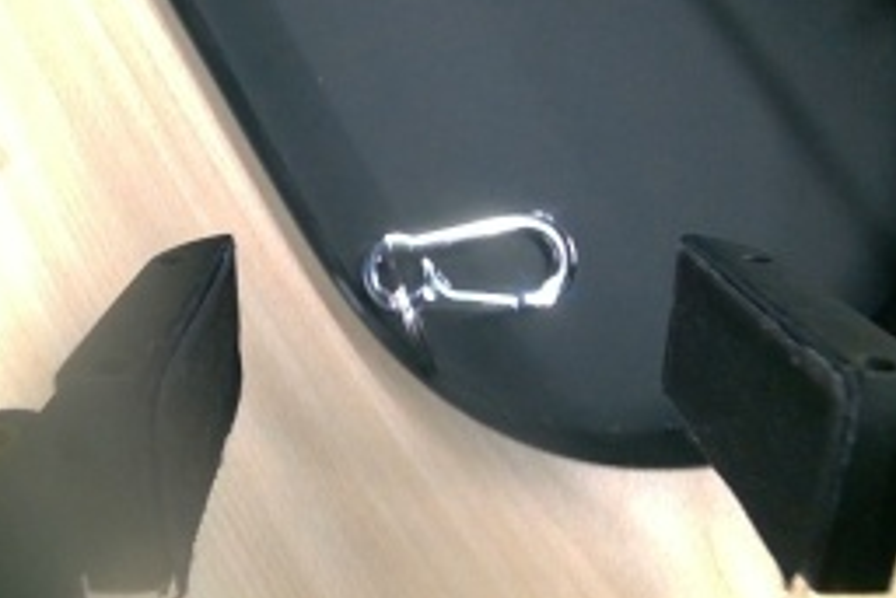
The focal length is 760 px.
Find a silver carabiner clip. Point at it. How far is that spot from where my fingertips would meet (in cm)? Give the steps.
Where the fingertips would meet: pixel (447, 288), depth ≈ 11.2 cm
Silver carabiner clip: pixel (407, 299), depth ≈ 17.8 cm
Forward = object depth − fingertip depth = 17.8 − 11.2 = 6.6 cm
Right of the fingertips ≈ -0.4 cm
Down from the fingertips ≈ 0.6 cm
Straight-line distance = √(forward² + right² + down²) = √(6.6² + (-0.4)² + 0.6²) = 6.6 cm
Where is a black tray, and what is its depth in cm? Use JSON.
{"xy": [649, 29], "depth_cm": 18.1}
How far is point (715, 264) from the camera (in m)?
0.091
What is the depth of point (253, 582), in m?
0.177
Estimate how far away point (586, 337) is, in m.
0.178
